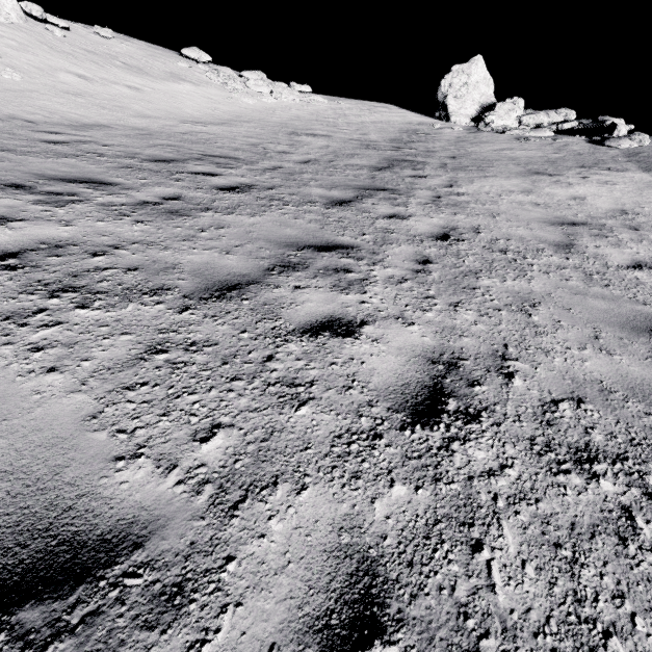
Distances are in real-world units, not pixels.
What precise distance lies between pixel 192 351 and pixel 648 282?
6.40 metres

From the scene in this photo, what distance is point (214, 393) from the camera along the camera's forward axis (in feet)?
7.06

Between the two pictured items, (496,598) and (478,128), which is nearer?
(496,598)

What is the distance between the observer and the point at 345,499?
170 cm

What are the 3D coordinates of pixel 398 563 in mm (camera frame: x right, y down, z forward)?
(329, 1074, 1497)

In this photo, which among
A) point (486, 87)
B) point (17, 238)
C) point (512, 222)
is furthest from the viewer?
point (486, 87)

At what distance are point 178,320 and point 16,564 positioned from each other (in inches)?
68.4

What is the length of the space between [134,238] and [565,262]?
6231 mm

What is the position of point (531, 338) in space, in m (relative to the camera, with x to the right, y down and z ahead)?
(2.02, 0.13, 3.27)

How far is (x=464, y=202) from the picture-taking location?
7792 mm

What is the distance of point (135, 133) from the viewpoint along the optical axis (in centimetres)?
933

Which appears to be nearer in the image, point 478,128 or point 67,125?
point 67,125

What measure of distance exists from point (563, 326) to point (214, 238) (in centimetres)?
419

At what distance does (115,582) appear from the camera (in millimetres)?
1293

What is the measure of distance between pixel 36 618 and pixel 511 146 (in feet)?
57.4

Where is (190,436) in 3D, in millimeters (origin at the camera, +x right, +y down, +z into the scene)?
(-765, 625, 1873)

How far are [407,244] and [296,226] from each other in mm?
1725

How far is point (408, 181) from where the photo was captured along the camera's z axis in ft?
29.7

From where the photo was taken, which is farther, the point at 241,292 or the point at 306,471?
the point at 241,292

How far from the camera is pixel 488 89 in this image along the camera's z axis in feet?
60.6

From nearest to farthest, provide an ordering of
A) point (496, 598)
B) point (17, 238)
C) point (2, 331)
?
point (496, 598) → point (2, 331) → point (17, 238)

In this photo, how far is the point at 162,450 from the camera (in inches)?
69.9

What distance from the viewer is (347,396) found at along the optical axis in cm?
230
